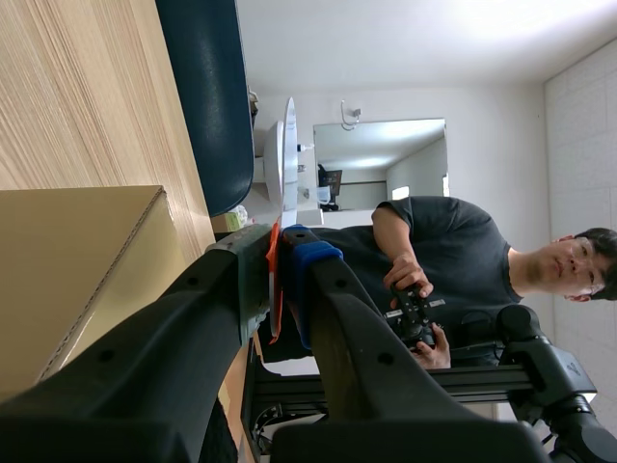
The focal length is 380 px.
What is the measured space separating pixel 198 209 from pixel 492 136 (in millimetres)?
2750

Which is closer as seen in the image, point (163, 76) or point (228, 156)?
point (163, 76)

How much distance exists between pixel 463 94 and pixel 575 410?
2.47 meters

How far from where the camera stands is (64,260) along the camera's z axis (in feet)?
0.41

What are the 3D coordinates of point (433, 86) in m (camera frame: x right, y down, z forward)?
(0.878, -1.052, 2.760)

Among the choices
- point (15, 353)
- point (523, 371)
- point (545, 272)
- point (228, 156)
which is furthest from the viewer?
point (545, 272)

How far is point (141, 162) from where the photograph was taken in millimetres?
370

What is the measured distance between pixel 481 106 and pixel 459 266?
2138 millimetres

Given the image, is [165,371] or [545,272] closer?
[165,371]

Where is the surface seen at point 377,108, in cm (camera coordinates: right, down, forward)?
(47.4, -90.2, 281.3)

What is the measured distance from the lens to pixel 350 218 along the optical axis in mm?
2820

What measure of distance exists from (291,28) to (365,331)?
2.18 m

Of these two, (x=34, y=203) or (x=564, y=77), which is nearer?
(x=34, y=203)

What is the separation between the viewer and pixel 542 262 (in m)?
1.03

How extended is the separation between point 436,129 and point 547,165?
0.84m

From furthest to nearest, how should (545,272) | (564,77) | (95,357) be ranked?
(564,77) → (545,272) → (95,357)

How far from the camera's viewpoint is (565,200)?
2.58 m

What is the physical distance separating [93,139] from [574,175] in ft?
9.55

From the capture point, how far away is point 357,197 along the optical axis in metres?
3.42

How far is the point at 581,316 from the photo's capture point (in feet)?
8.19

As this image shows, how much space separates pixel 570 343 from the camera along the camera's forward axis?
8.637 feet

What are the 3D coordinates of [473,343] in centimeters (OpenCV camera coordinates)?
(43.0, 30.8, 100.8)

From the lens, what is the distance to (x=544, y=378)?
0.83 m
